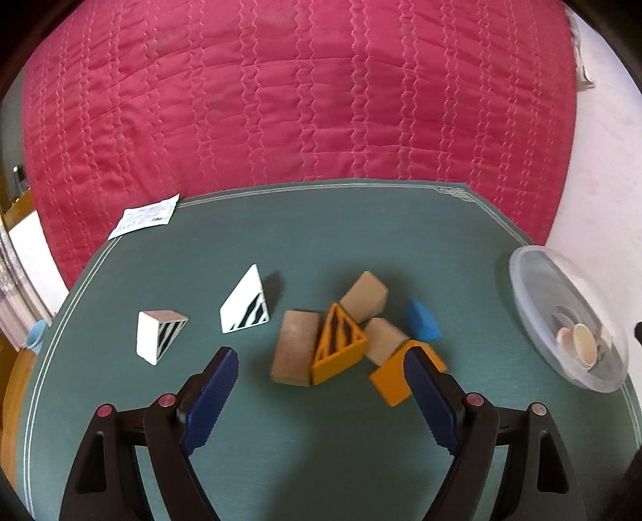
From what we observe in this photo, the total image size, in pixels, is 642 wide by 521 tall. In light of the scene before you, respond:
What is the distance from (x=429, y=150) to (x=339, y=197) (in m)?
0.25

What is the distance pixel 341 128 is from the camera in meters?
0.41

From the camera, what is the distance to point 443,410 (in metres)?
0.07

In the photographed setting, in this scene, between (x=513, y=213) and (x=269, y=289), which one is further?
(x=513, y=213)

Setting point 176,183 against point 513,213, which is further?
point 513,213

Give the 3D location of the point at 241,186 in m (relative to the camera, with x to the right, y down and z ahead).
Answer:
(-0.161, -0.189, 0.447)

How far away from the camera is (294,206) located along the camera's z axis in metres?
0.38

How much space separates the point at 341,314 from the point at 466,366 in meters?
0.11

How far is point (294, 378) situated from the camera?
15.8 cm

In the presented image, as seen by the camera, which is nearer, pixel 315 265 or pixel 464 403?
pixel 464 403

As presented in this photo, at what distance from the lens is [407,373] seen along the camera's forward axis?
0.10 m

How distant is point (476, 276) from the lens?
253 millimetres

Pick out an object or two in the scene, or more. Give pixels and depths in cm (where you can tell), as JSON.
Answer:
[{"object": "clear bowl", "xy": [534, 321]}, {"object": "green felt table", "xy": [321, 241], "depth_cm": 30.3}, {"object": "quilted crimson bedspread", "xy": [301, 100], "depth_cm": 36.2}]

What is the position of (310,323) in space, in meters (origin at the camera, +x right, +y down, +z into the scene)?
(-0.010, 0.033, 0.192)

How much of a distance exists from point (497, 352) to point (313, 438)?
6.75 inches

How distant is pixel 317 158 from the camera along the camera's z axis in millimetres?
438

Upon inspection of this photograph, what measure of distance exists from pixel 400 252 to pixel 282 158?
11.77 inches

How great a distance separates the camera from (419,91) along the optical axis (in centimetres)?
35.5
